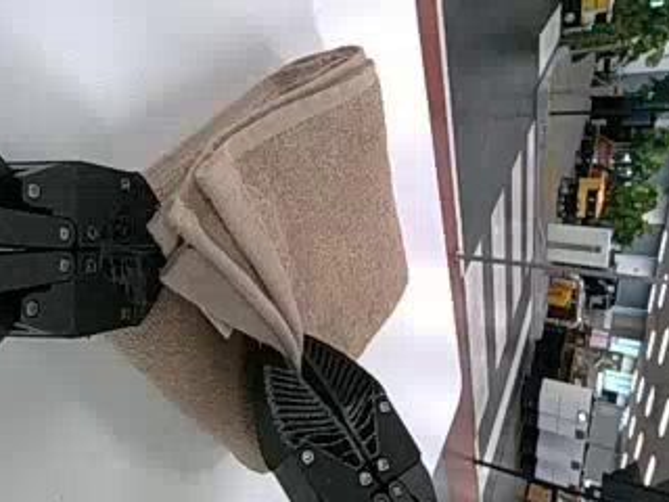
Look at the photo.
Estimate how far from the lens the point at column 483, row 86 is. Answer in metres. Tell me briefly.

Approximately 3.88 m.

Depth-wise, the towel near column 329, row 210 or the point at column 458, row 88: which comes first? Tell me briefly.

Looks like the towel near column 329, row 210.

Depth check: is the point at column 440, row 34 in front of the point at column 463, row 475 from the camera's point of view? Return a boolean.

true

Pick the nearer of the point at column 414, row 128 and the point at column 529, row 341. Tell me briefly.

The closer one is the point at column 414, row 128.

Depth to the point at column 398, row 197, please. Answer in metres. Tell me briefly.

0.46 m from the camera.

